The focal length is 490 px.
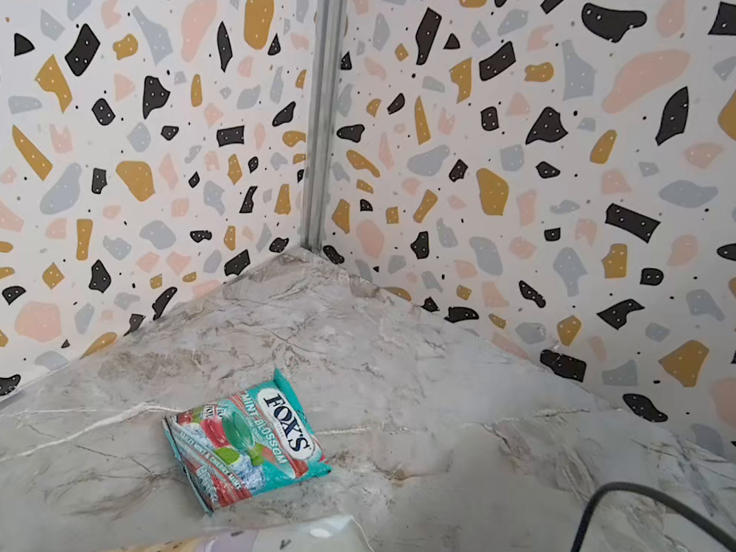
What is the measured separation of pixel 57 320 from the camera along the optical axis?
21.66 inches

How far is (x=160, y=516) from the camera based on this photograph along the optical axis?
41.8 centimetres

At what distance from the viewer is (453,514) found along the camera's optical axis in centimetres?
49.2

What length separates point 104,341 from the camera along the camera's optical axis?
62.0 cm

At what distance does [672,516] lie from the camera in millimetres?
544

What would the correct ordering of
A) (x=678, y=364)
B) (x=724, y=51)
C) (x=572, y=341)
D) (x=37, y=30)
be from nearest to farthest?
(x=37, y=30), (x=724, y=51), (x=678, y=364), (x=572, y=341)

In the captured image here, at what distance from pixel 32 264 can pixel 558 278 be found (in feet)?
2.18

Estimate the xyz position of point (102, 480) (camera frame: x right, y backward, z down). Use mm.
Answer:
(-267, -434, 193)

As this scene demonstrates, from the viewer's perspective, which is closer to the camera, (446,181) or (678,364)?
(678,364)

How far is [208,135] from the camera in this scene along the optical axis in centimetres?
66.7

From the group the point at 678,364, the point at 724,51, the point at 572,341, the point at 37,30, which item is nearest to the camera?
the point at 37,30

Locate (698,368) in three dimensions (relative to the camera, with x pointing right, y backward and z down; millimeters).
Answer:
(370, -684, 110)

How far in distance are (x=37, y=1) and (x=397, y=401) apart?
54.1cm

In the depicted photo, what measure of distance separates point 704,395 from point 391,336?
1.182 feet

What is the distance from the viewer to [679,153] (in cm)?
63.8

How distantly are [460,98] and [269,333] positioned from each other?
0.38 metres

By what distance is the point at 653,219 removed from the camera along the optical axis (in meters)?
0.67

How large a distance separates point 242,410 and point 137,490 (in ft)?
0.44

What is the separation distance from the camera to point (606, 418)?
649 millimetres

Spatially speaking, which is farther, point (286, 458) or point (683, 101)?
point (683, 101)

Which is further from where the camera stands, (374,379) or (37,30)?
(374,379)

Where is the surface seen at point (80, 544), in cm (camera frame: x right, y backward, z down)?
(-25.9, -37.7, 22.8)

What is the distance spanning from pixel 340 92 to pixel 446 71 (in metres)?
0.17
